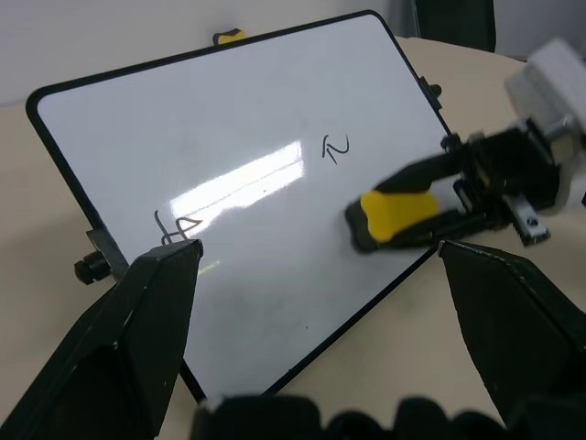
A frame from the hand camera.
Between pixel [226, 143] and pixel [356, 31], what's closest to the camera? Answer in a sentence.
Of pixel [226, 143] and pixel [356, 31], the lower depth value goes to pixel [226, 143].
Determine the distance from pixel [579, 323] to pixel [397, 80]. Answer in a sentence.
The Euclidean distance from pixel [579, 323] to pixel [397, 80] measures 272mm.
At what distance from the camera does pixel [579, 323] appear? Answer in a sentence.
The estimated depth of pixel [579, 323] from the camera is 62mm.
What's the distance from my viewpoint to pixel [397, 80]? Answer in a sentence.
Along the camera's viewing axis, pixel [397, 80] is 295mm out.
